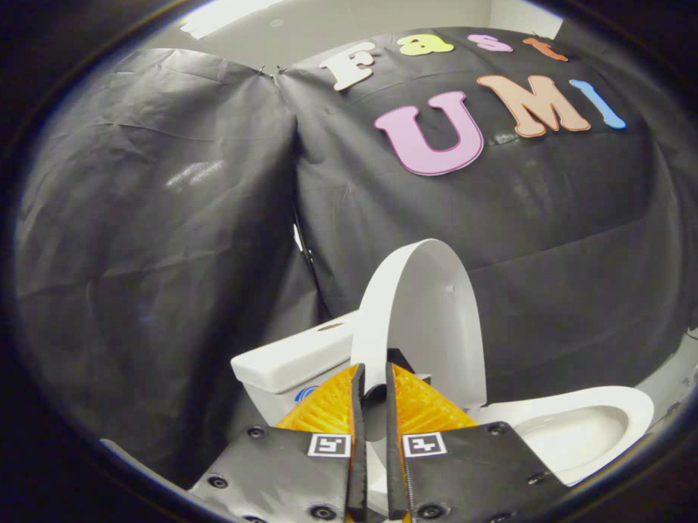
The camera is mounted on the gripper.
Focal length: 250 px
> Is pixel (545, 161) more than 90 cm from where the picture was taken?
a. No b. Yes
a
